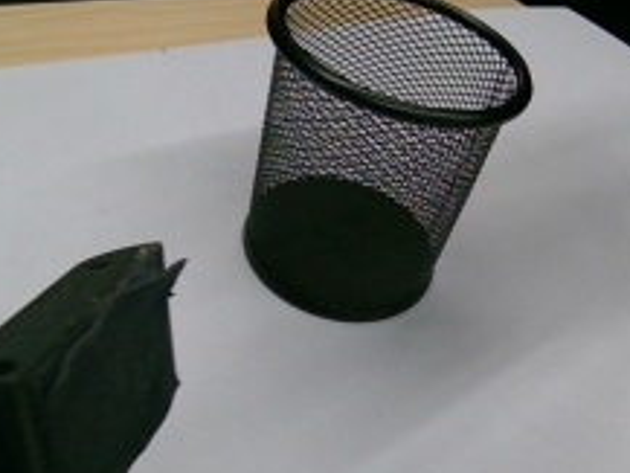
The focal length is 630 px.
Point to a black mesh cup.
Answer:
(384,149)

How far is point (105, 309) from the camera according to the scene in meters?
0.079

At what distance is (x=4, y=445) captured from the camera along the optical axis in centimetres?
6.7

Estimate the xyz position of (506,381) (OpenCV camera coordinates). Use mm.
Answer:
(76, 57, 239)

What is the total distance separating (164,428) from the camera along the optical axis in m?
0.200

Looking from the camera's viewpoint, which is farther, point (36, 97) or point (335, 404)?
point (36, 97)

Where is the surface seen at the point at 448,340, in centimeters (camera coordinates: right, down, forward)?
(5.5, 4.2, 25.0)

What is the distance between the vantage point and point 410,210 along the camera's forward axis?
0.212 metres

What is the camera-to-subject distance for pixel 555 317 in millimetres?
271

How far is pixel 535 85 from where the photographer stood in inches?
17.21

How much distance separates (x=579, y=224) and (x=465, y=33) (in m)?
0.141

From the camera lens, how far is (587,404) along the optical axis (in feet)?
0.783

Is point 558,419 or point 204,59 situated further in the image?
point 204,59

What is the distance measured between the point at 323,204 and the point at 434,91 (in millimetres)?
69

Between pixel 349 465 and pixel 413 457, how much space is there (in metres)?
0.023

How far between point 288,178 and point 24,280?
0.100 meters

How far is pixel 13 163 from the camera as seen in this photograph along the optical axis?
0.276 meters

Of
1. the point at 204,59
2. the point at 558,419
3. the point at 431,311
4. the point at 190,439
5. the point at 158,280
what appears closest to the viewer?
the point at 158,280
